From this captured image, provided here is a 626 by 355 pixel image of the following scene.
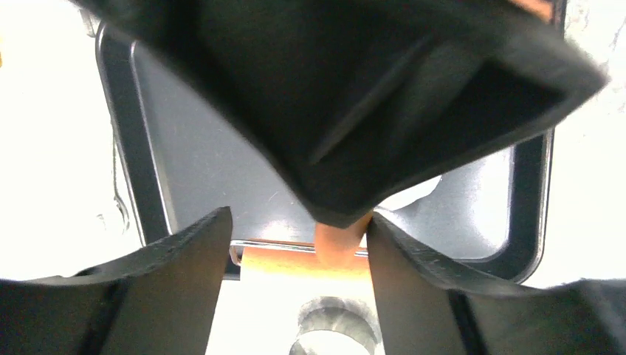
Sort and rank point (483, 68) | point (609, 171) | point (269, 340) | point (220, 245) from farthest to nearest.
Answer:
point (269, 340) > point (609, 171) > point (220, 245) > point (483, 68)

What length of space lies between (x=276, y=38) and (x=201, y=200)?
0.28 meters

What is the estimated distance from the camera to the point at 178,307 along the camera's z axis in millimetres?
89

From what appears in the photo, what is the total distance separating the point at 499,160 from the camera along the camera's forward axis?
0.776ft

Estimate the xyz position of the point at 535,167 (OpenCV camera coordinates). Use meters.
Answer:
(0.156, -0.008, 0.220)

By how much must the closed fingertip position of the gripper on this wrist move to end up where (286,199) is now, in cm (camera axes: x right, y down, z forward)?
(-1.7, 0.0, 13.7)

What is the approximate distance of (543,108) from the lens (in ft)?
0.16

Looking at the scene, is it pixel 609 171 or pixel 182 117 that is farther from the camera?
pixel 182 117

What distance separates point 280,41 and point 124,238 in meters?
0.36

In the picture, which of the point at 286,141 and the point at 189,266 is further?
the point at 189,266

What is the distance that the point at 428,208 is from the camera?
0.26 metres

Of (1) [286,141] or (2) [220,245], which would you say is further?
(2) [220,245]

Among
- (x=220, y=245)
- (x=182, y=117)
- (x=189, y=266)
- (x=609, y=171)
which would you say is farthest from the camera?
(x=182, y=117)

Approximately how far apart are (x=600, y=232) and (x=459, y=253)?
0.323 feet

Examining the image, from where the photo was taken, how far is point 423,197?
0.26 m

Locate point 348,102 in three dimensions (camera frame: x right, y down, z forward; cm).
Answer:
(0.7, -1.5, 6.2)

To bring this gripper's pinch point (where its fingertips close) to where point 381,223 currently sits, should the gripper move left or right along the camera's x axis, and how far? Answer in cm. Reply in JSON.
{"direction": "right", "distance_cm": 3.3}

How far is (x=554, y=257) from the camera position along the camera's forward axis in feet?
0.81

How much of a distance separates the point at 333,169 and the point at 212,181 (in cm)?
24.2

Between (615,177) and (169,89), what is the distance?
0.36 metres

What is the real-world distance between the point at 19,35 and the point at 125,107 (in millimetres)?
140

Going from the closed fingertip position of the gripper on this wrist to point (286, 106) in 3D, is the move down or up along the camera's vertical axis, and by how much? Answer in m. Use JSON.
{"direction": "up", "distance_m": 0.032}

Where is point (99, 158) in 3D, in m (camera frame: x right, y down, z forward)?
(-0.218, -0.021, 0.323)

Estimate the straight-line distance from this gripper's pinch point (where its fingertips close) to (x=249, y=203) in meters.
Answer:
0.16

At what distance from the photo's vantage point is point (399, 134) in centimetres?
6.9

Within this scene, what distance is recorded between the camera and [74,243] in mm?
365

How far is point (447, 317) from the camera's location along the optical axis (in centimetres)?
6.0
